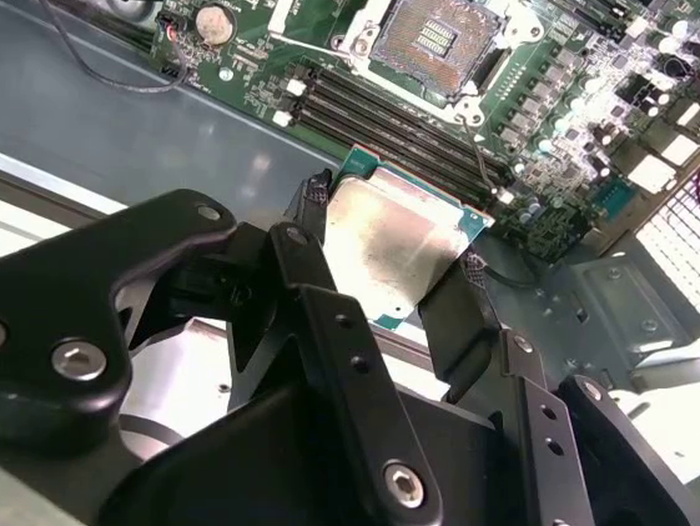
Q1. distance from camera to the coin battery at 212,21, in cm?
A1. 27.0 centimeters, roughly.

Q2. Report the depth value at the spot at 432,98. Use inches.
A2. About 11.6 inches from the camera.

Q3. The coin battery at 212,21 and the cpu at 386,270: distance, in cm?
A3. Just about 19.7 centimeters.

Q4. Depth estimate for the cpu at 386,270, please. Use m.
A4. Around 0.156 meters.

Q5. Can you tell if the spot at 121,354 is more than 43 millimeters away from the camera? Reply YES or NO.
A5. YES

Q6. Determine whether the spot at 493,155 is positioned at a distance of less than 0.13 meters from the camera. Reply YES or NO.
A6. NO

